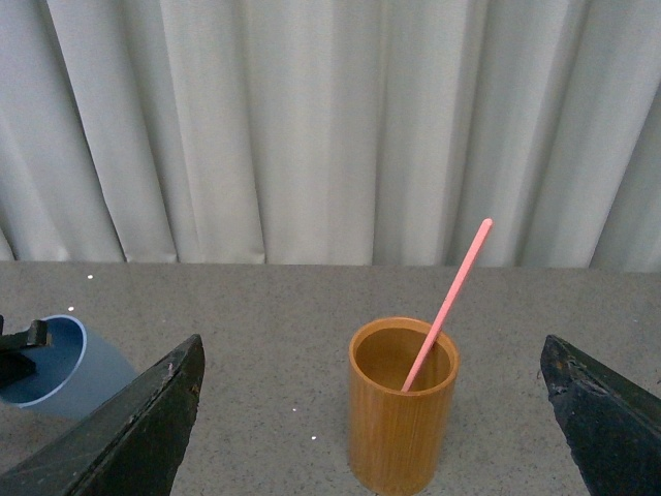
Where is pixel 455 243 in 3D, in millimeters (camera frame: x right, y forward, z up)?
(212, 698, 17)

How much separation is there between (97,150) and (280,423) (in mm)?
433

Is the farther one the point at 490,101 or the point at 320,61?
the point at 490,101

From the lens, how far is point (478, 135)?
23.79 inches

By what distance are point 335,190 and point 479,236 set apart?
315mm

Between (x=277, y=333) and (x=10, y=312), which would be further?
(x=10, y=312)

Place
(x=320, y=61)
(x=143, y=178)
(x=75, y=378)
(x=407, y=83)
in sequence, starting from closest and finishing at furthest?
(x=75, y=378) → (x=320, y=61) → (x=407, y=83) → (x=143, y=178)

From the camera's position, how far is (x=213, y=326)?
0.534 m

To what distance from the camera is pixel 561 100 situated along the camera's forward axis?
570 mm

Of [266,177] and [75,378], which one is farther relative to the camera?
[266,177]

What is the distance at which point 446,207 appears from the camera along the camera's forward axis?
62.3 cm

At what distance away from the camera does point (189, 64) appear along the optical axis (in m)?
0.495

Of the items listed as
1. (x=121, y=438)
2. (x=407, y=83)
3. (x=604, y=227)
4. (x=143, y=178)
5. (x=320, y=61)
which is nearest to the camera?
(x=121, y=438)

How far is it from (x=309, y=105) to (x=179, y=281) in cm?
32.1

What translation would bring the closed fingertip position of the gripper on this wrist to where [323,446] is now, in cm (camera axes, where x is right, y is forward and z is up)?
(-1.5, 28.6, -16.1)

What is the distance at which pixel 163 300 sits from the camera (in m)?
0.582

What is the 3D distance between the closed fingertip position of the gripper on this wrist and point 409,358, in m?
0.266

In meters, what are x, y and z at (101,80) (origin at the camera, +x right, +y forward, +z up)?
(-0.285, 0.508, 0.216)

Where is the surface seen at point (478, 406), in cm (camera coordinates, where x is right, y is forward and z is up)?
(15.4, 42.5, -16.0)

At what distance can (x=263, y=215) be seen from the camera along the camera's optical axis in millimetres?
644

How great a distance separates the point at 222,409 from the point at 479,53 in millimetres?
535

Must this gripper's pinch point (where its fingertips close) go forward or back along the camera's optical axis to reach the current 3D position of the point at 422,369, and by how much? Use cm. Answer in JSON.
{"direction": "forward", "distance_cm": 23.3}

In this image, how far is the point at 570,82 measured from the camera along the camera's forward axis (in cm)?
56.6

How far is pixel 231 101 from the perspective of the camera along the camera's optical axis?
53.0 cm

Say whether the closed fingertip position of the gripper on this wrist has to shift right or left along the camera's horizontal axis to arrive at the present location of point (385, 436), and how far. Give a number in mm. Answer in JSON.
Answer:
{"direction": "right", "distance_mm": 33}

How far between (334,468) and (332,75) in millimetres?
435

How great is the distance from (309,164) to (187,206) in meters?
0.202
